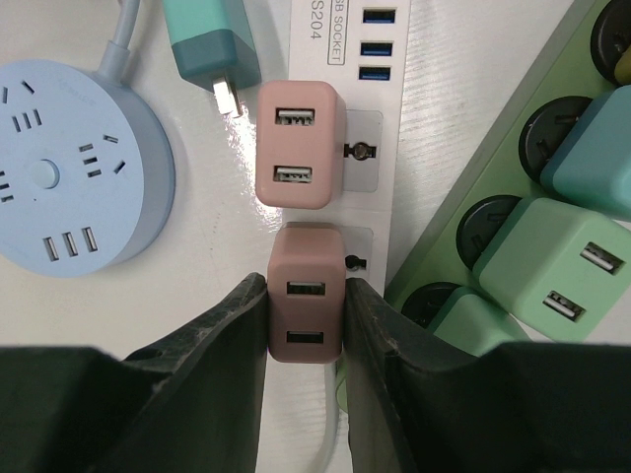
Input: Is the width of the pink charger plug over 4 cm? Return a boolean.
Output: false
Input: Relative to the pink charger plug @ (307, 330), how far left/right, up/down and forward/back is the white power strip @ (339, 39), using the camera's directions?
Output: right: 1.2 cm, up: 10.7 cm, forward: 2.0 cm
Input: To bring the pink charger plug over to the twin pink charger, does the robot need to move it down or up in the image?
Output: up
